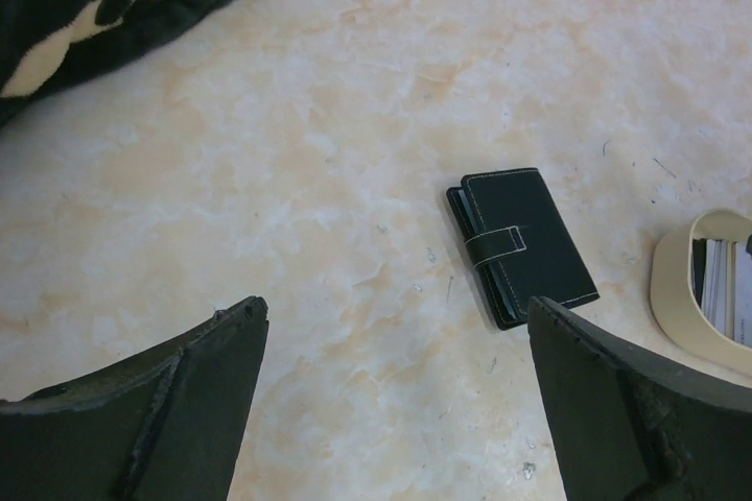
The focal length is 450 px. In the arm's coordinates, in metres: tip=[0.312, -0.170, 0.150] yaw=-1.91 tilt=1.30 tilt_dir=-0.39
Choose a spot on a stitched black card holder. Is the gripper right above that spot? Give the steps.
Stitched black card holder: pixel (527, 265)
Where the gripper would land: (357, 373)
Offset right in the picture ≈ 0.107 m
Offset up in the picture ≈ 0.069 m
Picture right, in the arm's axes = (cos(yaw), sin(yaw)) = (cos(-1.91), sin(-1.91)) = (-0.333, -0.943)
Picture up, in the arm's axes = (-sin(yaw), cos(yaw)) = (0.943, -0.333)
Move = offset right · picture right + offset up · picture up = 0.107 · (-0.333, -0.943) + 0.069 · (0.943, -0.333) = (0.029, -0.124) m
Target = tip + move = (0.312, -0.170) + (0.029, -0.124) = (0.341, -0.294) m
Length of the move = √(0.029² + (-0.124)²) = 0.127 m
Lined up (within 0.02 m)? 0.127 ≥ 0.02, so no
